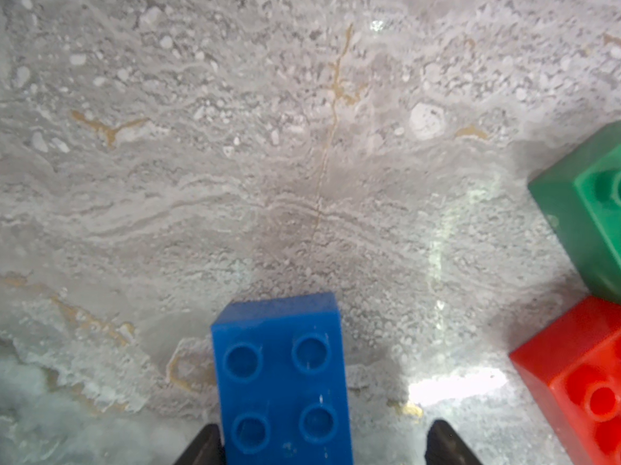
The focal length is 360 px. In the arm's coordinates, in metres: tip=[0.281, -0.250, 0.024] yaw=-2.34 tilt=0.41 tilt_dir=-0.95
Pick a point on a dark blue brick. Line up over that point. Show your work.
Dark blue brick: pixel (284, 407)
Spot straight below the gripper: (327, 438)
Offset right in the image ≈ -0.012 m
Offset up in the image ≈ 0.012 m
Image right, in the arm's axes = (cos(yaw), sin(yaw)) = (cos(-2.34), sin(-2.34)) = (-0.696, -0.718)
Image up, in the arm's axes = (-sin(yaw), cos(yaw)) = (0.718, -0.696)
Move = offset right × image right + offset up × image up = -0.012 × (-0.696, -0.718) + 0.012 × (0.718, -0.696) = (0.017, 0.000) m
Target = tip + move = (0.281, -0.250) + (0.017, 0.000) = (0.298, -0.250) m
Distance to move = √(0.017² + 0.000²) = 0.017 m
Lined up to begin with (within 0.02 m)? 0.017 < 0.02, so yes
